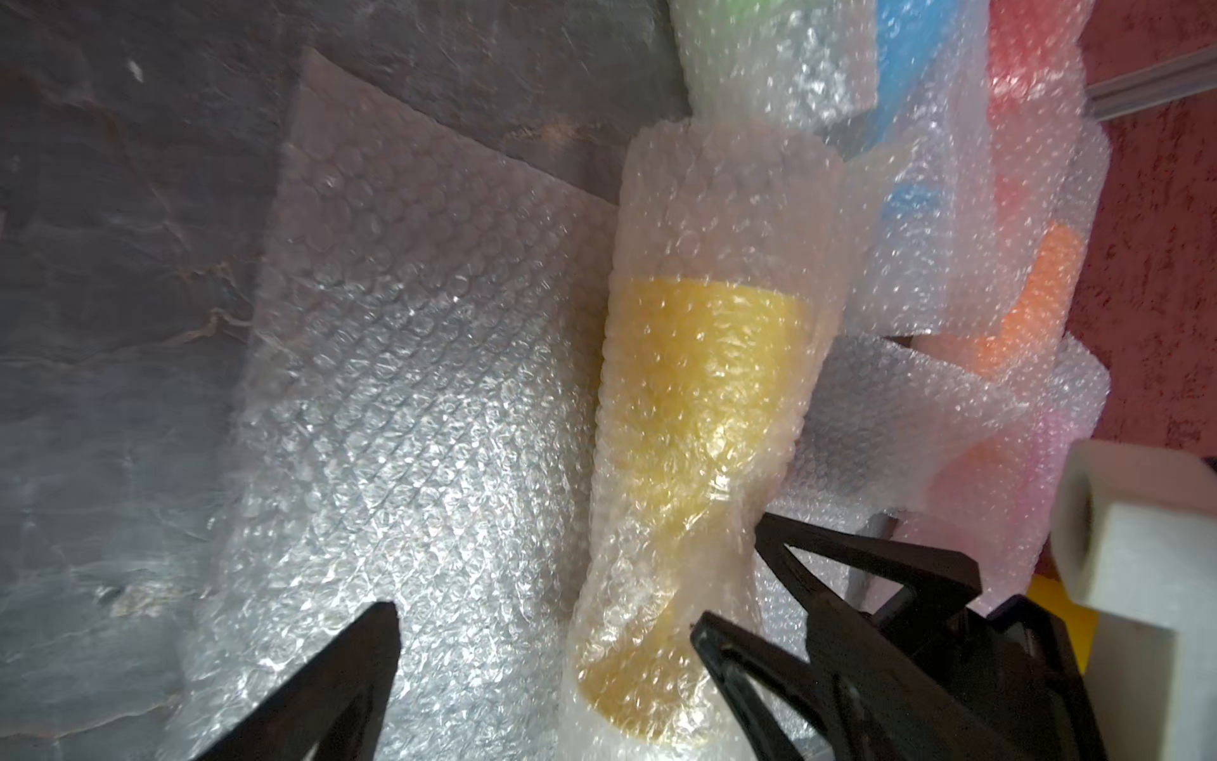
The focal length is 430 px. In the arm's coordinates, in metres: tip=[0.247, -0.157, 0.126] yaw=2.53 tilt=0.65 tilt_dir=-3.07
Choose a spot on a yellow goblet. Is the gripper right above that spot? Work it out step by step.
Yellow goblet: pixel (692, 395)
Where the gripper would land: (475, 479)
Offset right in the image: about 0.066 m
Offset up in the image: about 0.039 m
Image right, in the arm's axes = (cos(yaw), sin(yaw)) = (cos(2.53), sin(2.53)) = (-0.819, 0.574)
Image up, in the arm's axes = (-sin(yaw), cos(yaw)) = (-0.574, -0.819)
Move = offset right * image right + offset up * image up = 0.066 * (-0.819, 0.574) + 0.039 * (-0.574, -0.819) = (-0.076, 0.006) m
Goal = tip + move = (0.247, -0.157) + (-0.076, 0.006) = (0.171, -0.151) m
Distance to move = sqrt((-0.076)^2 + 0.006^2) = 0.076 m
Lined up (within 0.02 m)? 0.076 >= 0.02, so no
